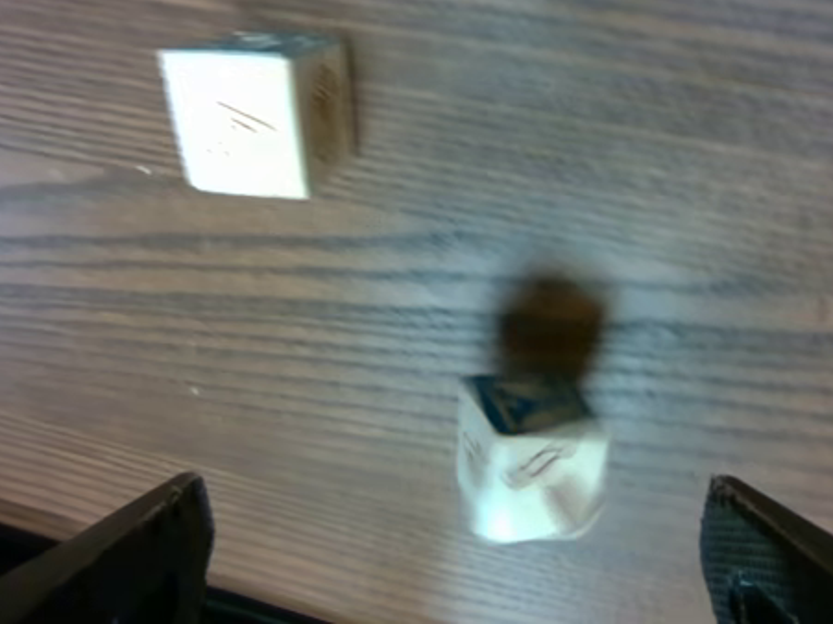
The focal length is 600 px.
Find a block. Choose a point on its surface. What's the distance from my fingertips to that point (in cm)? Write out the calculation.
Where the fingertips would meet: at (451, 509), depth ≈ 9.5 cm
Block: at (259, 87), depth ≈ 12.1 cm
Ahead = object depth − fingertip depth = 12.1 − 9.5 = 2.6 cm
Right of the fingertips ≈ -3.9 cm
Down from the fingertips ≈ -7.6 cm
Straight-line distance = √(ahead² + right² + down²) = √(2.6² + (-3.9)² + (-7.6)²) = 8.9 cm
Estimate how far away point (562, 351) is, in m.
0.171
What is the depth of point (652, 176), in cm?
14.1
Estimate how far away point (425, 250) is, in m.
0.165
